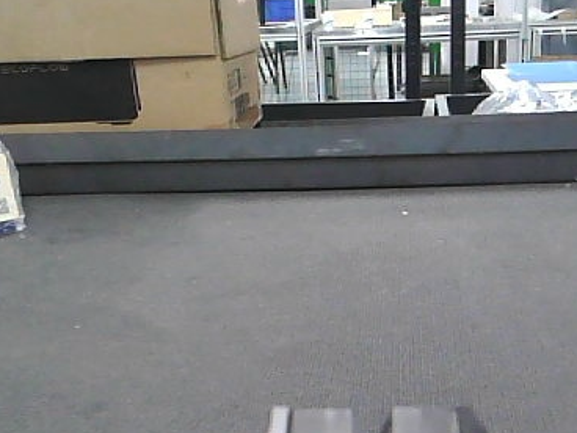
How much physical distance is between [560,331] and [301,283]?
218 millimetres

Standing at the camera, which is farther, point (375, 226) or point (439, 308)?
point (375, 226)

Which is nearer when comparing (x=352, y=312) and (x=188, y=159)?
(x=352, y=312)

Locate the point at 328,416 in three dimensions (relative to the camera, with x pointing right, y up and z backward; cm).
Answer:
(0.6, -2.8, -10.8)

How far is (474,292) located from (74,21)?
23.16 inches

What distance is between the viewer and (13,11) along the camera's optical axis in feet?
3.083

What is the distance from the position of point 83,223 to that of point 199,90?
21.6 centimetres

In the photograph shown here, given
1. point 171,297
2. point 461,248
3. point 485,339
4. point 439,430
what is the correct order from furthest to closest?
point 461,248 → point 171,297 → point 485,339 → point 439,430

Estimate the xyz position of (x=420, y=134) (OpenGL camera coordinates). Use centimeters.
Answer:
(15.1, 9.5, -88.5)

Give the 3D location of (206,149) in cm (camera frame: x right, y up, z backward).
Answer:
(-9.5, 7.8, -93.2)

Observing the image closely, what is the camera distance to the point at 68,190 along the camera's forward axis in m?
0.976

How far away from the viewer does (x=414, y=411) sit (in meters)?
0.110

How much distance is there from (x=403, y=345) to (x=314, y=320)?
0.260 feet

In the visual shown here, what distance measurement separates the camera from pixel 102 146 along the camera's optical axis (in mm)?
950

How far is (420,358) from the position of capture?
49.6 centimetres

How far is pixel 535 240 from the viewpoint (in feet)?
2.271

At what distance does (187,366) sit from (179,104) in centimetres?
50.6

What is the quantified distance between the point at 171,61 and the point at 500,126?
15.44 inches

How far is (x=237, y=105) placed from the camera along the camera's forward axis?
1.001 m

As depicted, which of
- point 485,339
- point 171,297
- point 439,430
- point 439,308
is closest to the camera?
point 439,430

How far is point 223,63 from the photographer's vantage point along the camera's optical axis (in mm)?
945

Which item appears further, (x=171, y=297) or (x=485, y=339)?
(x=171, y=297)

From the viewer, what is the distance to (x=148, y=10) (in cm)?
92.5
